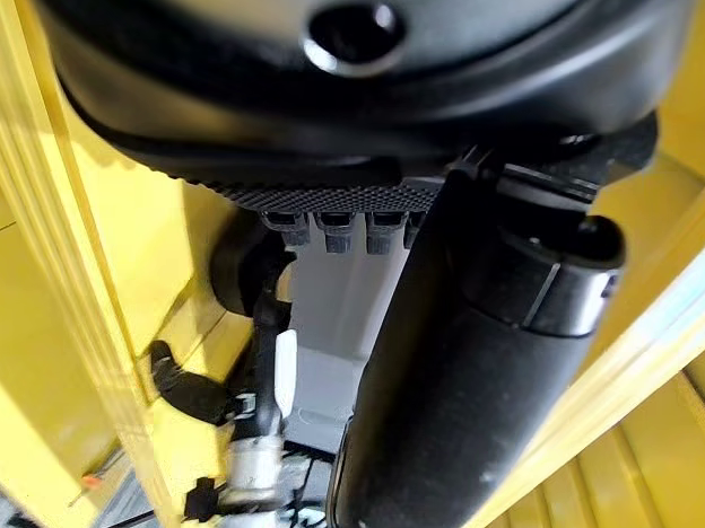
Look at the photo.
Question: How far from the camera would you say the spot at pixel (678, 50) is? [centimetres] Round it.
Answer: 4

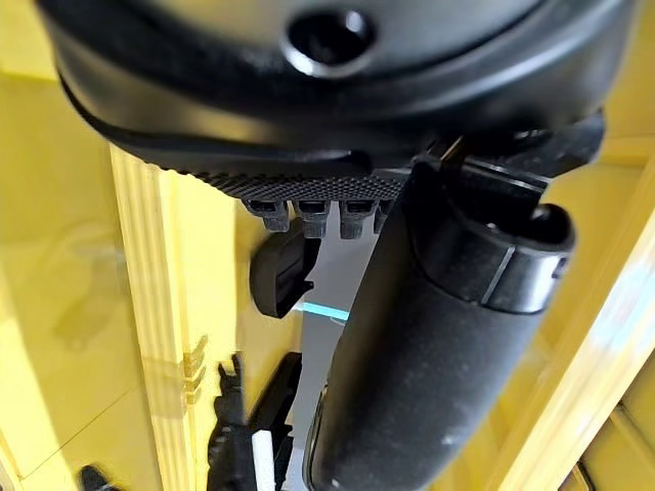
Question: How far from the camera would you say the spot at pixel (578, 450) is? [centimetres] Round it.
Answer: 29

